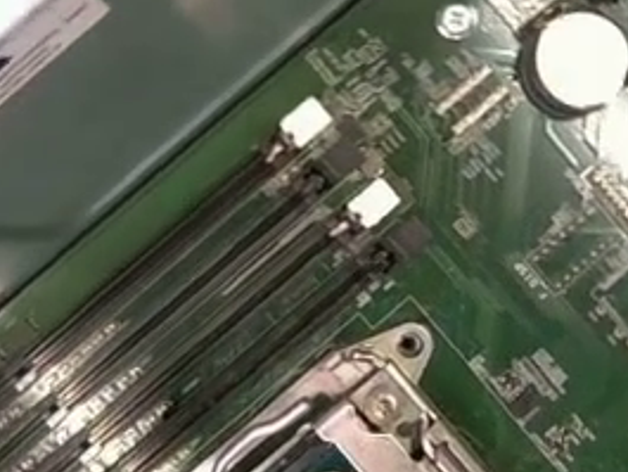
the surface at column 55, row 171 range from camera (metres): 0.14
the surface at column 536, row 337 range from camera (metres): 0.20
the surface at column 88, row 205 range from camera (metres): 0.19
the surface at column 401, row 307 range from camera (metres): 0.20
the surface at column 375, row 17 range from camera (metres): 0.20
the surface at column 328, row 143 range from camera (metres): 0.18
